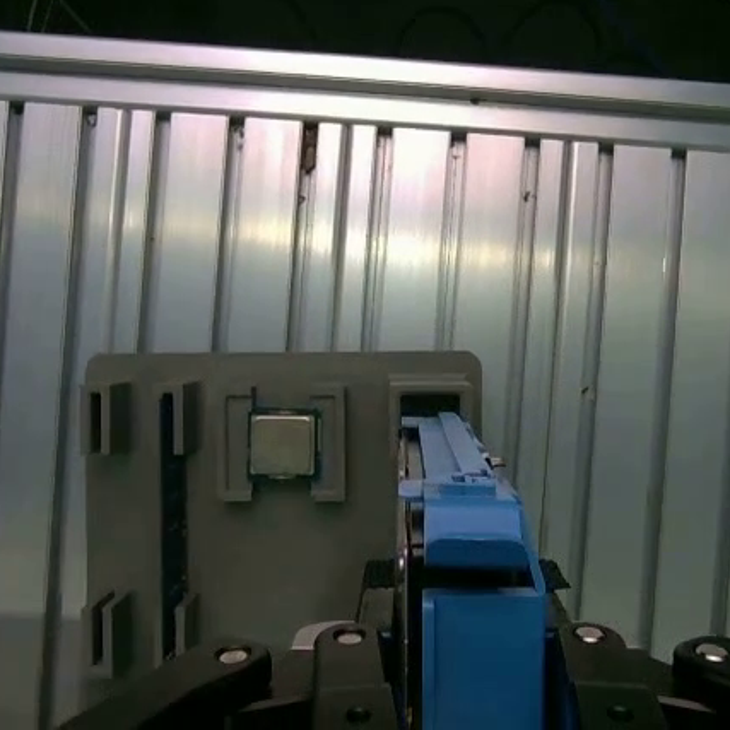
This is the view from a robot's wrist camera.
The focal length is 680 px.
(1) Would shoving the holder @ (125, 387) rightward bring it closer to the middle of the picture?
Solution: yes
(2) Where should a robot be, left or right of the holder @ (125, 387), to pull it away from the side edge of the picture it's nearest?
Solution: right
